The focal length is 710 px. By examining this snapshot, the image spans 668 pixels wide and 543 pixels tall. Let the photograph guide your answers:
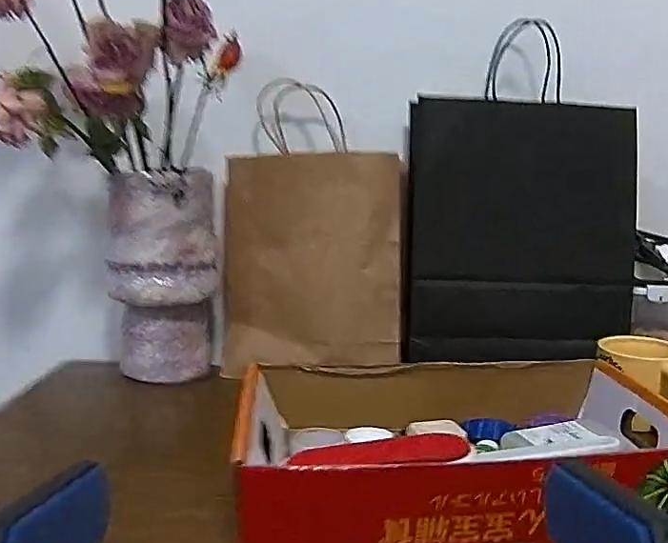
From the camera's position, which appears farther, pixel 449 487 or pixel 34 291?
pixel 34 291

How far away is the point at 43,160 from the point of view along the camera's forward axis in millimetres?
865

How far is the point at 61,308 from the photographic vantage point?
89.3 centimetres

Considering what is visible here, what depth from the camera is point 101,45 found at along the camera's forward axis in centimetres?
63.1

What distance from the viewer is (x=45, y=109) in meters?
0.673

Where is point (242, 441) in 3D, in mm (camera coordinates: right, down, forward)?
(-57, 106, 434)

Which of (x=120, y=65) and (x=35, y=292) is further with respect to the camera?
(x=35, y=292)

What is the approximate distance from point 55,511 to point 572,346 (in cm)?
71.2

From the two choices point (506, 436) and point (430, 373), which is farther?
point (430, 373)

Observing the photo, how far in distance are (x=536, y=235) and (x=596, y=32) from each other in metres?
0.289

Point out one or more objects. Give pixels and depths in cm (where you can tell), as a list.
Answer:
- blue cap (488, 426)
- white round lid (369, 435)
- purple lid (548, 420)
- black paper bag (524, 228): 74.3 cm
- brown paper bag (314, 266): 80.1 cm

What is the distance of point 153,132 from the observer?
2.716ft

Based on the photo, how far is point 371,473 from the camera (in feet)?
1.325

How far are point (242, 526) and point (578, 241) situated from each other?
0.498 m

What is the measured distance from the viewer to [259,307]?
0.818 metres

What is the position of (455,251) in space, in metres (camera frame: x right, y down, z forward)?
(0.129, -0.021, 0.752)

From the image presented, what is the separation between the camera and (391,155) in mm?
792

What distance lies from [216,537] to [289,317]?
384 mm
